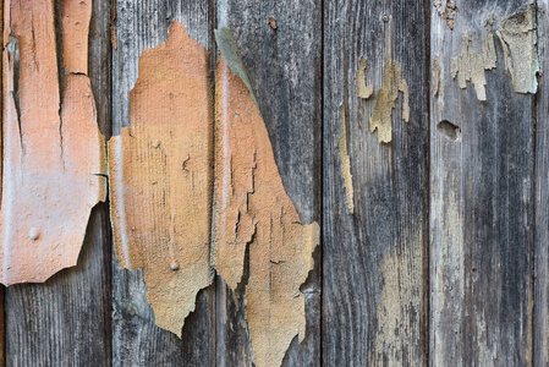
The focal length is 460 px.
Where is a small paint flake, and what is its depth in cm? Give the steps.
Location: (345, 160)
Endpoints: (340, 107), (351, 213)
Apparent size = √((351 - 340)² + (213 - 107)²) = 107 px
Real size ≈ 10.0 cm
Distance from the camera = focal length · real size / apparent size = 460 · 10.0 / 107 = 43.0 cm
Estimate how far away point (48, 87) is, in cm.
40.7
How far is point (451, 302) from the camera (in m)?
0.422
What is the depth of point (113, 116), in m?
0.419
